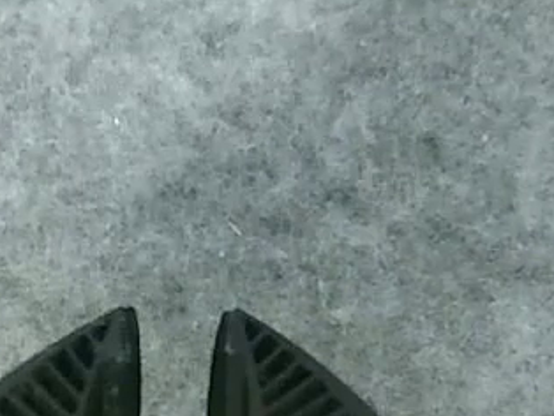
(1) What distance is there between the point at (330, 365) and the point at (281, 217) (cm)? No need to be exact. Tell me briefly.
Solution: Just about 3 cm.
(2) What distance is there between the point at (378, 4) and the point at (551, 360) (cm)? No need to be exact. Tell me briefly.
Solution: Just about 8 cm.
(3) What distance is there between the point at (406, 2) and the point at (537, 413) (cm)? No need to be exact. Tell me briefly.
Solution: Just about 9 cm.
